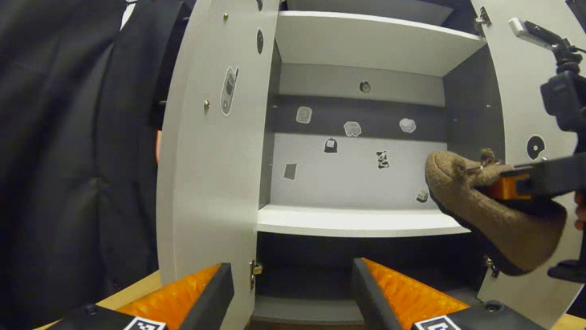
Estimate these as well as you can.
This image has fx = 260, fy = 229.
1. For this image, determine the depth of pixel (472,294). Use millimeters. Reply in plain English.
The z-distance from the camera to pixel (472,294) is 390 millimeters.
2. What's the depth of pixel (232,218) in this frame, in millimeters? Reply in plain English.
From the look of it, pixel (232,218) is 285 millimeters from the camera.
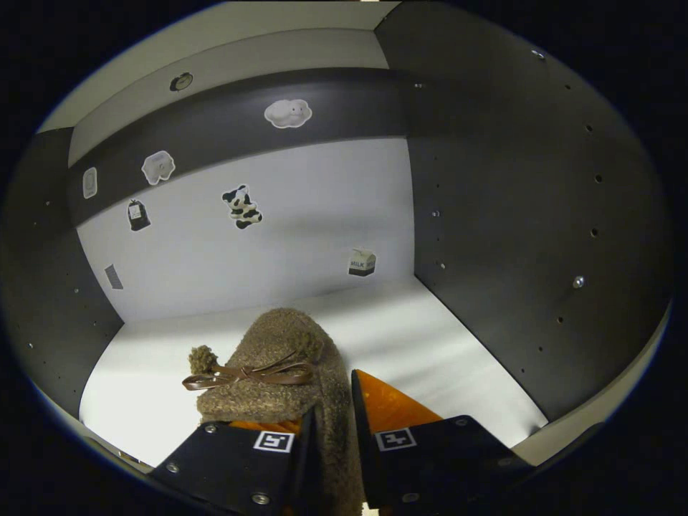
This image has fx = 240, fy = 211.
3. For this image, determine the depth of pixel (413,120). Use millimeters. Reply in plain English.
The z-distance from the camera to pixel (413,120) is 201 millimeters.
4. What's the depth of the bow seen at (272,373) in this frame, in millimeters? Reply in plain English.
From the look of it, the bow seen at (272,373) is 98 millimeters from the camera.
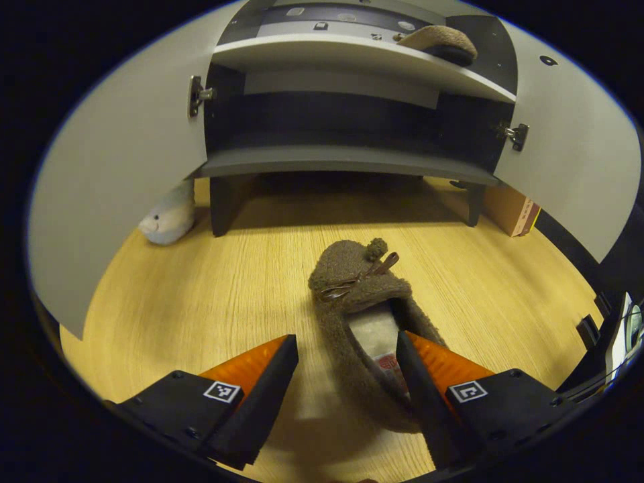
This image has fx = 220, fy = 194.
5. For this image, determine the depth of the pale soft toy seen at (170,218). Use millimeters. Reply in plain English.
The z-distance from the camera to the pale soft toy seen at (170,218) is 278 millimeters.
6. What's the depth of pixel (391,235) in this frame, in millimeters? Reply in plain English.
From the look of it, pixel (391,235) is 341 millimeters from the camera.
